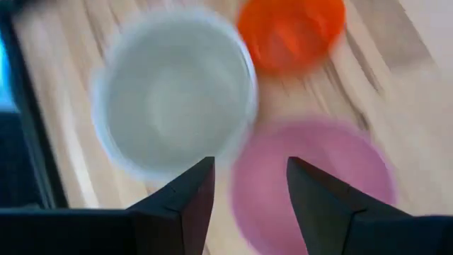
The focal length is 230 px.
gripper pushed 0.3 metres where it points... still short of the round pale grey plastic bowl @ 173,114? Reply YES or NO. NO
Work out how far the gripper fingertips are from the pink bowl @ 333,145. 0.200 metres
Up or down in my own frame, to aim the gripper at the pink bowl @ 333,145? down
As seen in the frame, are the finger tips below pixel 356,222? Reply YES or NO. NO
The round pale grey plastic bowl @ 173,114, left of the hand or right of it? left
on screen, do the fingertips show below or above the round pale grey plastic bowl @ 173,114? below
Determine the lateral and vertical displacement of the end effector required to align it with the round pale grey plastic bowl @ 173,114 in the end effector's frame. left: 0.088 metres, down: 0.034 metres
